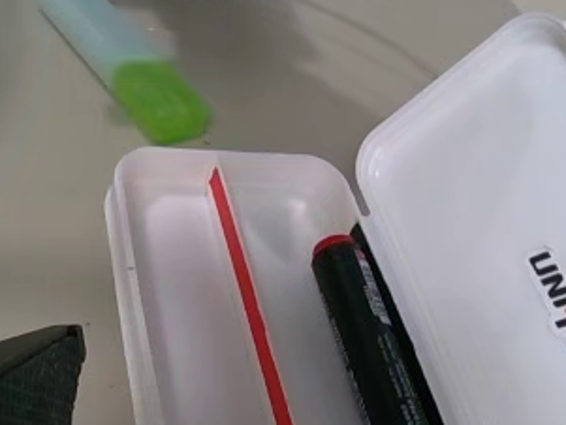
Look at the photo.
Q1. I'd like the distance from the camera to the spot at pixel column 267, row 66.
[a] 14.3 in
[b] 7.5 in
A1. [a] 14.3 in

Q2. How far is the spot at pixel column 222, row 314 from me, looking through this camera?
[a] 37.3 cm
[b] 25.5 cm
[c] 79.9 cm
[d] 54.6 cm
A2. [b] 25.5 cm

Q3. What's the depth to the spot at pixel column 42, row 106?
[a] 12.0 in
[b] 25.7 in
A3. [a] 12.0 in

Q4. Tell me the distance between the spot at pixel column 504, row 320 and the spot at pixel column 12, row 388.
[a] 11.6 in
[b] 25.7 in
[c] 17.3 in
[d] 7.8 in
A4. [d] 7.8 in

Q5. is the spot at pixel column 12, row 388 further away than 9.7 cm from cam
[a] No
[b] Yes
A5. [a] No

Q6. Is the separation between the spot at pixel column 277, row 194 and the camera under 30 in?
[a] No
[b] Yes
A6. [b] Yes

